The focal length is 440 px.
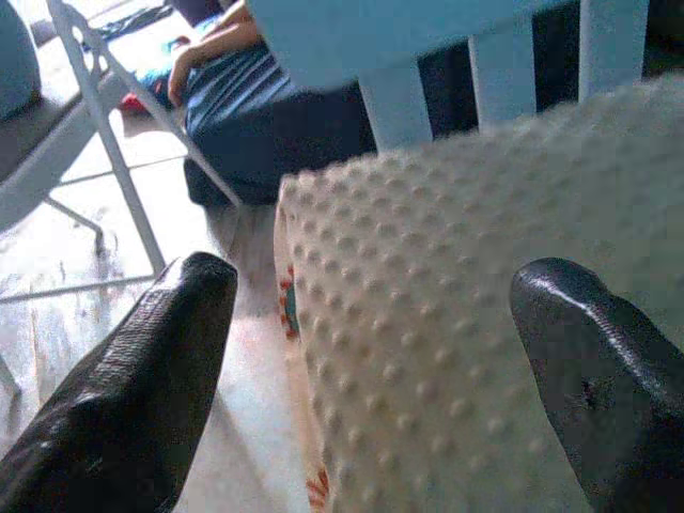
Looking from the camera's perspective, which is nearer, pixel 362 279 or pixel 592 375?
pixel 592 375

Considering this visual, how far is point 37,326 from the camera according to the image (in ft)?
2.985

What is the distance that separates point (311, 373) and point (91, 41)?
0.608 metres

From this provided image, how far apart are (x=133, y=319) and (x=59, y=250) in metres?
1.187

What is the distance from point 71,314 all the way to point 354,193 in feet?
2.800

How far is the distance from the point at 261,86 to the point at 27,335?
0.703 metres

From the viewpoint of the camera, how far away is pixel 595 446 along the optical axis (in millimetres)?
69

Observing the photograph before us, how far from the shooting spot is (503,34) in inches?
12.63

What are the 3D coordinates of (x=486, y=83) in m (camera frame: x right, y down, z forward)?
(0.110, -0.135, 0.341)

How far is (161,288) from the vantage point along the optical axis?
0.260ft

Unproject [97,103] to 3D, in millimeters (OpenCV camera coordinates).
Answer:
(-337, -209, 589)

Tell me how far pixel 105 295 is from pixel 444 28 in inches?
34.22

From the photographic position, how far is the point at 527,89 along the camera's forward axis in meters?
0.343

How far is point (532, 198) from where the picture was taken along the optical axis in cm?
25.3

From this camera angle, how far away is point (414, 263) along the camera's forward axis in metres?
0.247

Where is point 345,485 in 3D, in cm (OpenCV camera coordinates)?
(0.0, 10.7, 20.3)

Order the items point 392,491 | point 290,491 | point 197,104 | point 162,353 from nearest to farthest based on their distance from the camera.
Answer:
point 162,353
point 392,491
point 290,491
point 197,104

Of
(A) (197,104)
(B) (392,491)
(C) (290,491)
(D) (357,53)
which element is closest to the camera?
(B) (392,491)

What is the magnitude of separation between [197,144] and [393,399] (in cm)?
74.5

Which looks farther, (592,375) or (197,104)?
(197,104)

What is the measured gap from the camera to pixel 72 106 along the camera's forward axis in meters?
0.586

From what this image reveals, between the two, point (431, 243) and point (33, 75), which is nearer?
point (431, 243)

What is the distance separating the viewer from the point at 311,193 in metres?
0.317
